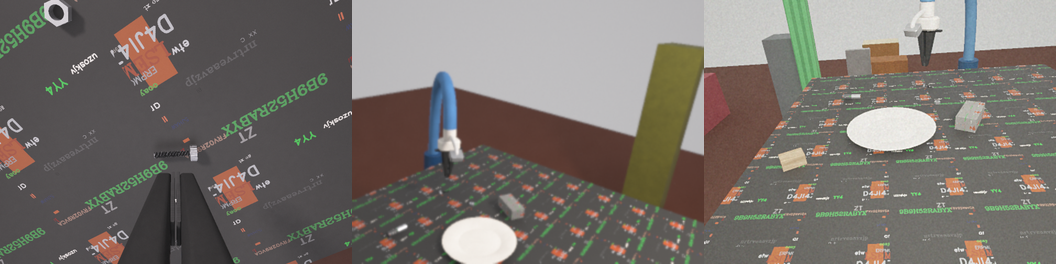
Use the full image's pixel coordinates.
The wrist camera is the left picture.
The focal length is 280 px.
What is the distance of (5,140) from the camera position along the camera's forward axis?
0.245m

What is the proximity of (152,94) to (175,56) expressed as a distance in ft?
0.119

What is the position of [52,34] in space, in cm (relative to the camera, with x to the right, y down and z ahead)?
(-9.1, -7.2, 20.6)

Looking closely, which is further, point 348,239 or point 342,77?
point 348,239

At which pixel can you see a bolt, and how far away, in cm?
(180, 153), 24.4 cm

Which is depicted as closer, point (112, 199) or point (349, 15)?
point (349, 15)

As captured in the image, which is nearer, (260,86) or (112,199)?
(260,86)

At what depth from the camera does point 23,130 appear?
9.48 inches

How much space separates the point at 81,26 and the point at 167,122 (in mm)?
99

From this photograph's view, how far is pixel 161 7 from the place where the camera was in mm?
199

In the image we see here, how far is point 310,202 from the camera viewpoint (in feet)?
0.928

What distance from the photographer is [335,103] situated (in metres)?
0.235

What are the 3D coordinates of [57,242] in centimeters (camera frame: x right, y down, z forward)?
(-12.9, 12.0, 30.2)

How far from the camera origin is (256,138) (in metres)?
0.248

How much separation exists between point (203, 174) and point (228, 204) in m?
0.046

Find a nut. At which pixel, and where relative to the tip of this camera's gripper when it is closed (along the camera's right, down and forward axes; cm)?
(51, 15), offset (-8.7, -10.9, 4.7)

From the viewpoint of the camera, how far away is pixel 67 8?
0.191 m

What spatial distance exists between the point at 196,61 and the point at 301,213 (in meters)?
0.195

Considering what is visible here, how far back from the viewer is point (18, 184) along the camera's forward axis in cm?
26.6
